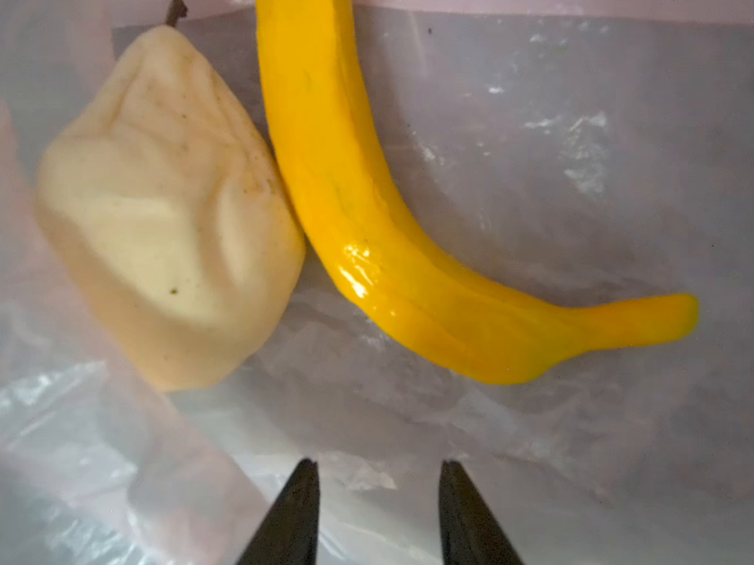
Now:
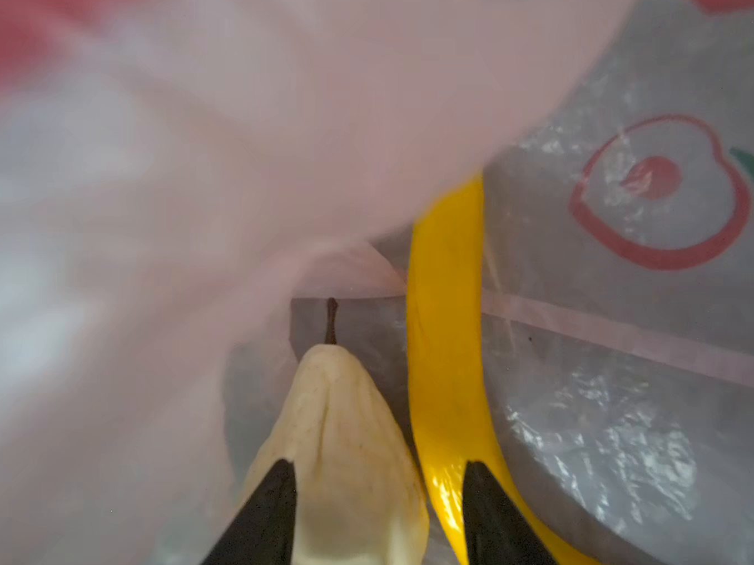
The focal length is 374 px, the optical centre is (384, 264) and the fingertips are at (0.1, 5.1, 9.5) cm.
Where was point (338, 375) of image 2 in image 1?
[159, 46]
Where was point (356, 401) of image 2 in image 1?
[184, 74]
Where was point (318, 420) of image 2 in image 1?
[124, 79]
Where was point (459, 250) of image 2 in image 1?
out of view
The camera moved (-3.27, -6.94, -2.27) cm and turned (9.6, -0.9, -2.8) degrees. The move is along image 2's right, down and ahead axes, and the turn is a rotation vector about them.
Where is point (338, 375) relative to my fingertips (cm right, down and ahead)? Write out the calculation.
In image 1: (159, 46)
Lens distortion: small
Corrected for the turn = (159, 46) rotated by (-9.6, 0.9, 2.8) degrees = (193, 115)
Shift in y = 115 - 375 = -260 px
Pixels from centre = 115 - 264 = -149 px
Depth = (focal length · move down - pixels from centre · move ahead) / shift = (374 · (-6.94) - (-149) · (-2.27)) / (-260) = (-2595.56 - 338.23) / (-260) = -2933.79 / (-260) = 11.3 cm
Right of the camera ≈ -1.4 cm
Down from the camera ≈ 3.1 cm
From the fingertips = (right, down, depth) - fingertips = (-1.4, 3.1, 11.3) - (0.1, 5.1, 9.5) = (-1.5, -2.0, 1.8) cm
Between the fingers? no
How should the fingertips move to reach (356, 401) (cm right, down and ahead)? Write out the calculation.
In image 1: (184, 74)
Lens distortion: small
Corrected for the turn = (184, 74) rotated by (-9.6, 0.9, 2.8) degrees = (212, 140)
Shift in y = 140 - 401 = -261 px
Pixels from centre = 140 - 264 = -124 px
Depth = (focal length · move down - pixels from centre · move ahead) / shift = (374 · (-6.94) - (-124) · (-2.27)) / (-261) = (-2595.56 - 281.48) / (-261) = -2877.04 / (-261) = 11.0 cm
Right of the camera ≈ -0.8 cm
Down from the camera ≈ 3.8 cm
From the fingertips = (right, down, depth) - fingertips = (-0.8, 3.8, 11.0) - (0.1, 5.1, 9.5) = (-0.9, -1.3, 1.5) cm
Between the fingers? no
